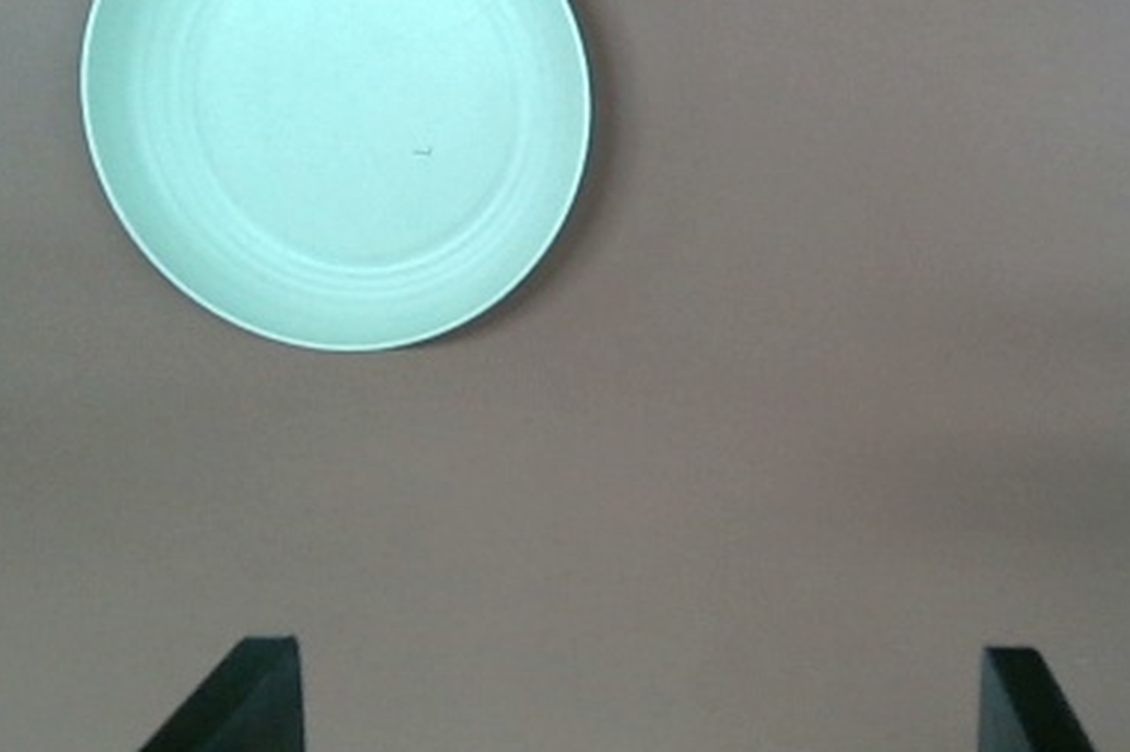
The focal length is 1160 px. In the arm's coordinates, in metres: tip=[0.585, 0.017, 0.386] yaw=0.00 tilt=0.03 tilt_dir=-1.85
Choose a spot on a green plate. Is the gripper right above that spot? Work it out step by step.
Green plate: at (337, 93)
Going straight down, the gripper lands at: (703, 255)
Gap right in the picture ≈ -0.168 m
Gap up in the picture ≈ 0.078 m
Picture right, in the arm's axes = (cos(yaw), sin(yaw)) = (cos(0.00), sin(0.00)) = (1.000, 0.000)
Picture up, in the arm's axes = (-sin(yaw), cos(yaw)) = (0.000, 1.000)
Move = gap right · picture right + gap up · picture up = -0.168 · (1.000, 0.000) + 0.078 · (0.000, 1.000) = (-0.168, 0.078) m
New position = tip + move = (0.585, 0.017) + (-0.168, 0.078) = (0.417, 0.095) m
Distance to move = √((-0.168)² + 0.078²) = 0.185 m
Lined up (within 0.02 m)? 0.185 ≥ 0.02, so no
